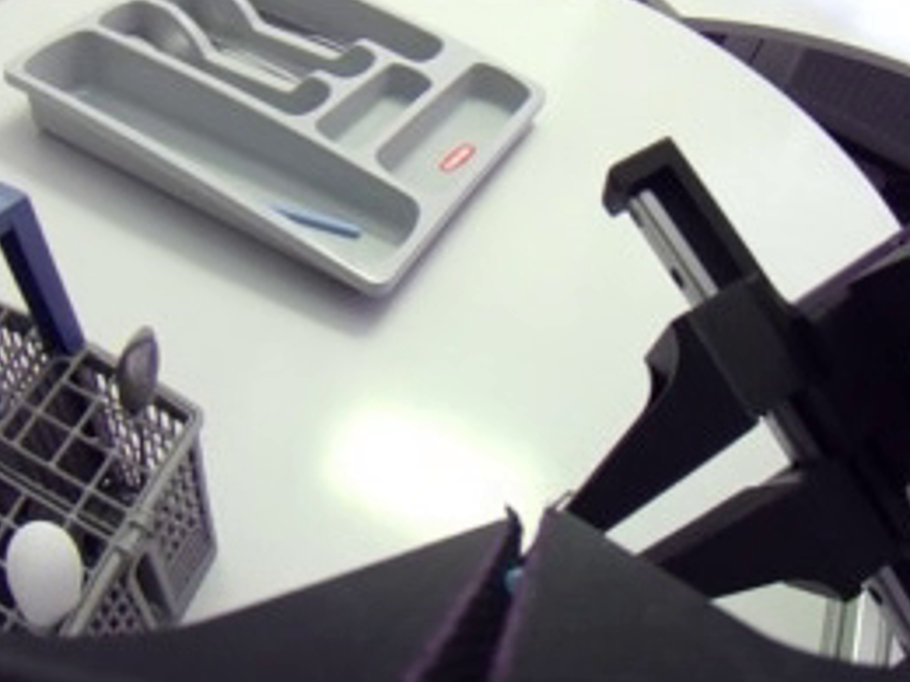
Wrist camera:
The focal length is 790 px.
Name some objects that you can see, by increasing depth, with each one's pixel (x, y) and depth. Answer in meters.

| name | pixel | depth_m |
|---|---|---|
| white spoon | [43, 568] | 0.203 |
| metal spoon | [138, 365] | 0.267 |

